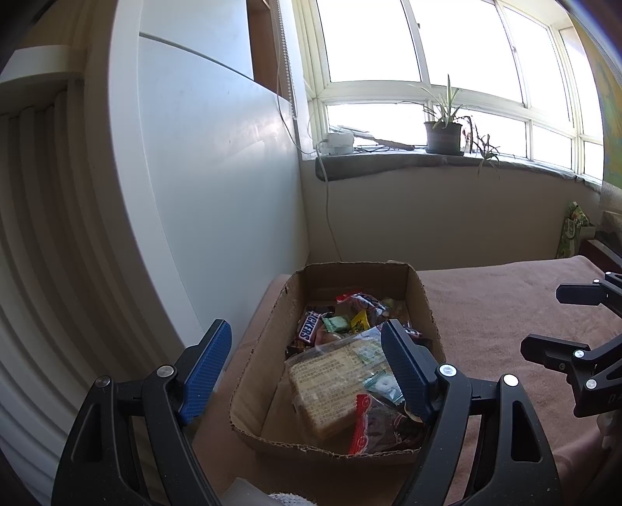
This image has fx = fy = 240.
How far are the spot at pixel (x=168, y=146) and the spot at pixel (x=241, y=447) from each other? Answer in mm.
Around 291 mm
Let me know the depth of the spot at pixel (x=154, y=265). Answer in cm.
Around 16.4 cm
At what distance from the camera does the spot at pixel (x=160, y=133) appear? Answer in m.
Around 0.166 m
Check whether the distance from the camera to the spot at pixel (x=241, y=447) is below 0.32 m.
Yes
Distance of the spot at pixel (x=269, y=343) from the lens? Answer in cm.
Around 23.8 cm
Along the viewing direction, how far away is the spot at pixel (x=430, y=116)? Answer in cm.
Around 113.9 cm
